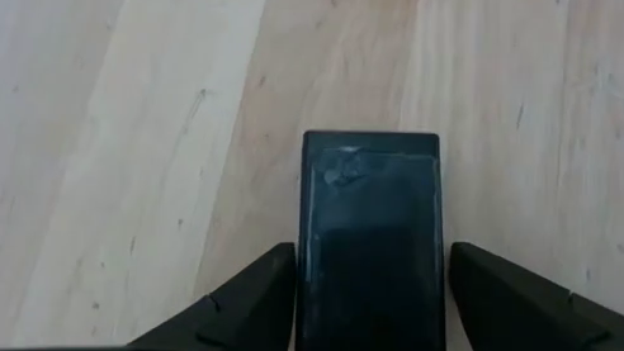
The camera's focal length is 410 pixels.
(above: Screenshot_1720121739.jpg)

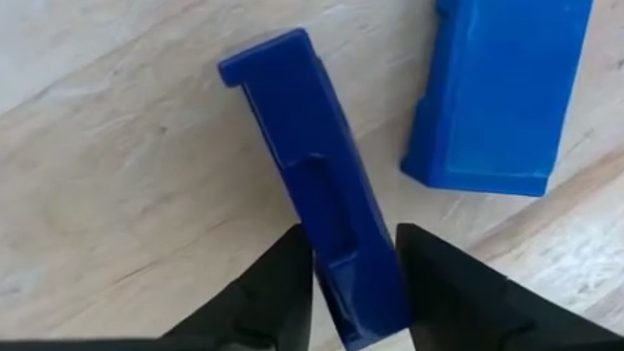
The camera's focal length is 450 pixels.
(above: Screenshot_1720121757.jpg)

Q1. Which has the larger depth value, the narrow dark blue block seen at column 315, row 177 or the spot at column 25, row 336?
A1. The spot at column 25, row 336

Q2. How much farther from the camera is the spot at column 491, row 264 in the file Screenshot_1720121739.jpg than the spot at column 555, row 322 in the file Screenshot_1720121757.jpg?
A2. 2.5 centimetres

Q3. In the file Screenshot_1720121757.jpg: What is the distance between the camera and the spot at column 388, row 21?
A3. 10.9 centimetres

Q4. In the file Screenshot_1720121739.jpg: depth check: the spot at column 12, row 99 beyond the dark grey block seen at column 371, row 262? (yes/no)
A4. Yes

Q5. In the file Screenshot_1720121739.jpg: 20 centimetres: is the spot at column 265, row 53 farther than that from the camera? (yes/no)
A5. No

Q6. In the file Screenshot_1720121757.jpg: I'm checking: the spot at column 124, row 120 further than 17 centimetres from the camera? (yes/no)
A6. No

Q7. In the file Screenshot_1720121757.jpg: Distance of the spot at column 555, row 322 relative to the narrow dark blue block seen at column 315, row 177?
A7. 4.1 centimetres

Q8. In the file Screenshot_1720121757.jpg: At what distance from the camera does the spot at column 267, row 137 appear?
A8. 7.5 centimetres

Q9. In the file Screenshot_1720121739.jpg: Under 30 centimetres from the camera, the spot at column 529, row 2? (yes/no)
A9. Yes

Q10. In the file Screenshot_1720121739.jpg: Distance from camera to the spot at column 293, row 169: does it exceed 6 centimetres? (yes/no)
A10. Yes

